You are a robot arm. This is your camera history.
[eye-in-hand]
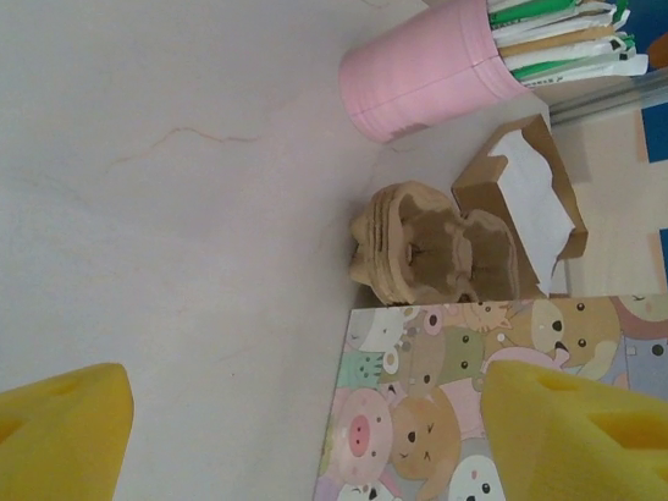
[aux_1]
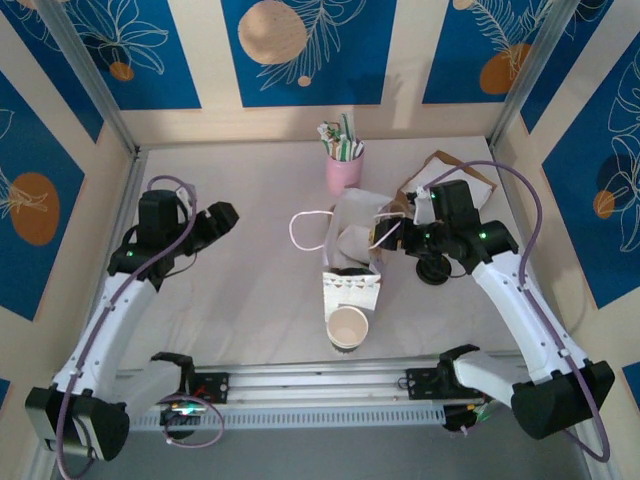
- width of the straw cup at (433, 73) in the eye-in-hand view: 3.7 in.
